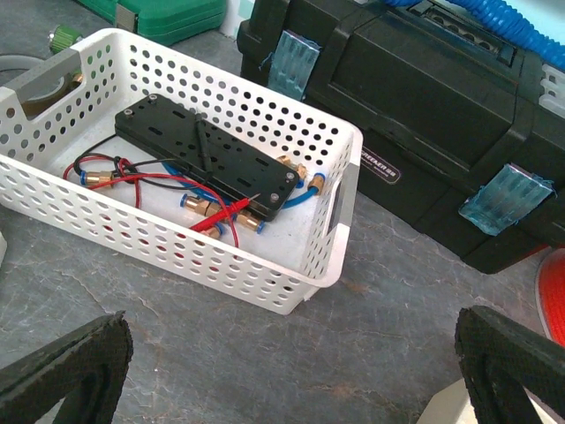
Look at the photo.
| measured fingertip distance to the black toolbox at pixel column 440, row 96 | 30 centimetres |
| the white perforated basket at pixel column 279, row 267 forward distance from tips along the gripper's pointing direction | 13 centimetres |
